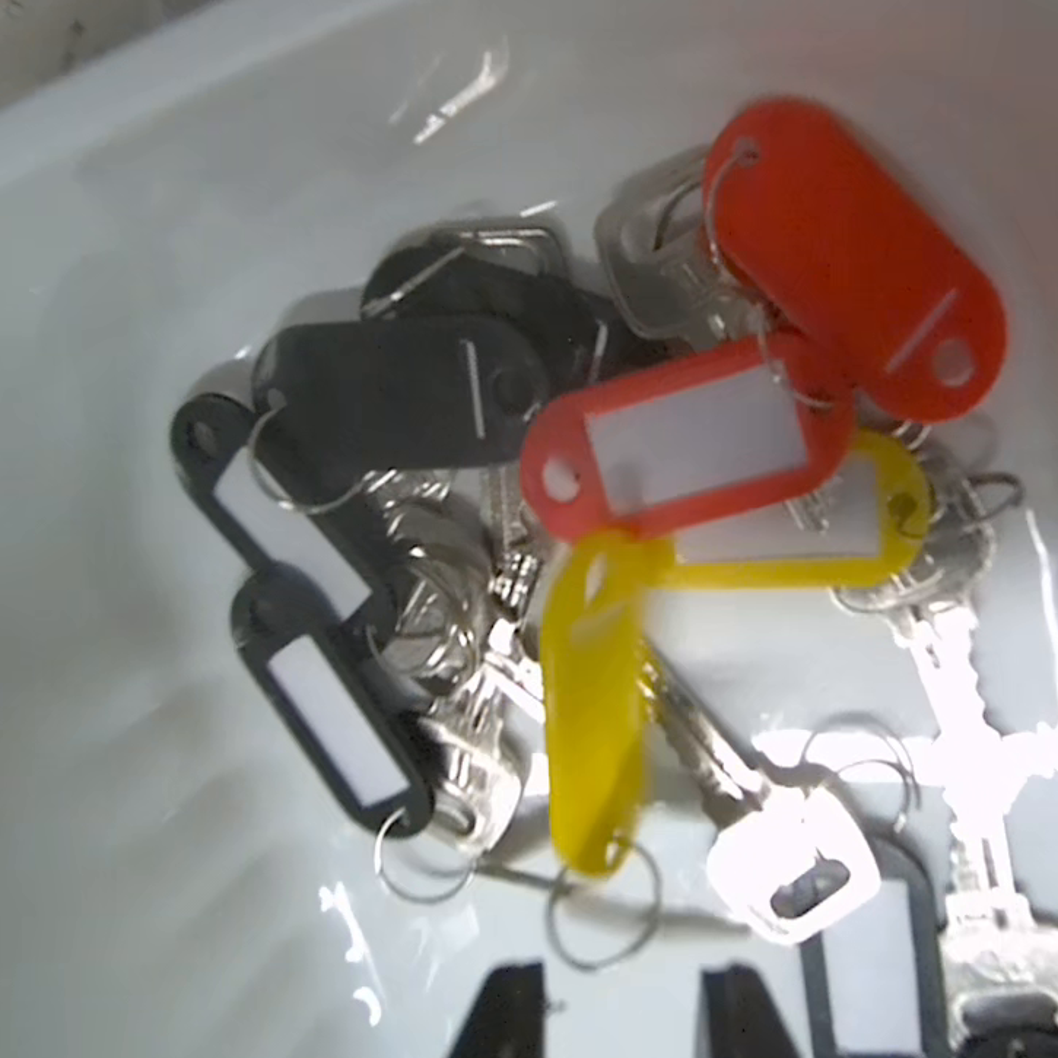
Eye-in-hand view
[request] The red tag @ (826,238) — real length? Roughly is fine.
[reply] around 5 cm
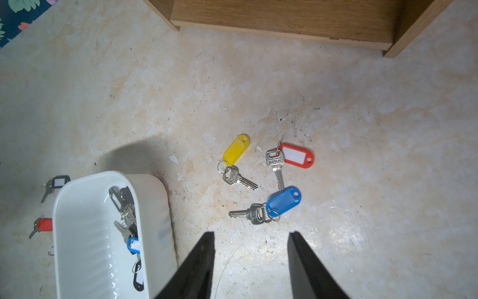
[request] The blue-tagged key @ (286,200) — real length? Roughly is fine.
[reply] around 5 cm
